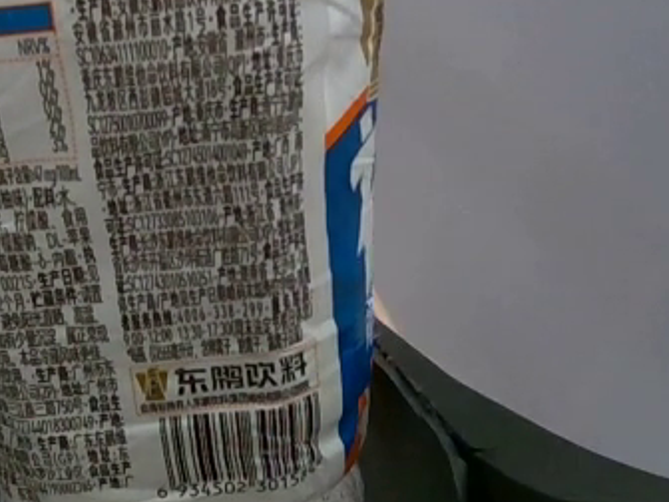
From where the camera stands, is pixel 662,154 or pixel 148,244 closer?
pixel 148,244
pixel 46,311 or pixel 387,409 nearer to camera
pixel 46,311
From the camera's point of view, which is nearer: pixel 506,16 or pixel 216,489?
pixel 216,489
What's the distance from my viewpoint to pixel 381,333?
13.0 centimeters
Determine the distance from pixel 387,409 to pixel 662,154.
37.4 centimeters
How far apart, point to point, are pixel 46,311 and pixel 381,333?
5.9 centimeters
